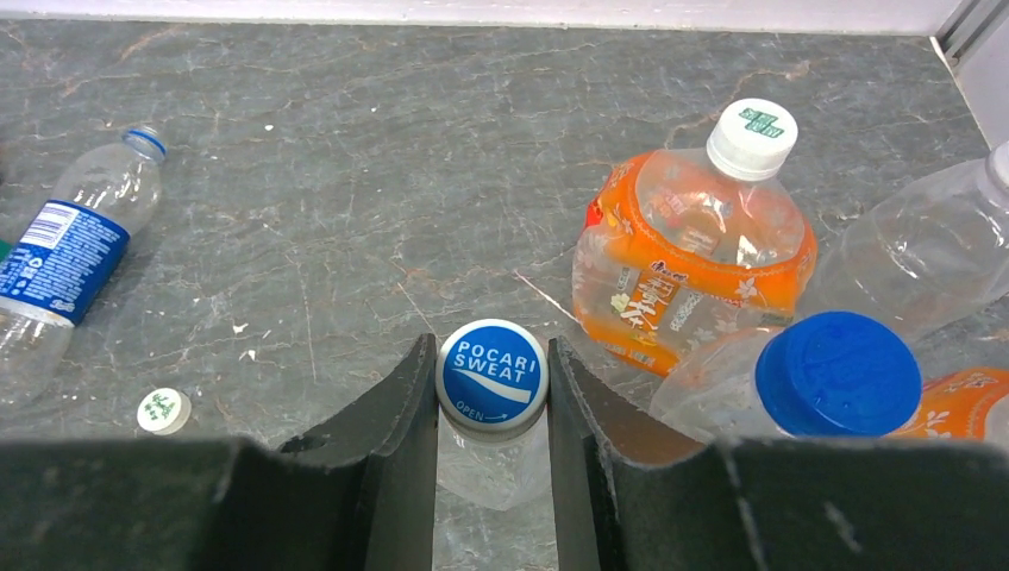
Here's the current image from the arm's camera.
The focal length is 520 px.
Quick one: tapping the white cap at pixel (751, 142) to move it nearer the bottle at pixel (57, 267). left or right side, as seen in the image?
right
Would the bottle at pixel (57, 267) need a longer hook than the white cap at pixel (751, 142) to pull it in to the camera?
yes
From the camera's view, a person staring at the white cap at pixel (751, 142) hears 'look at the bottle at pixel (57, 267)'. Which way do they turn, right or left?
left
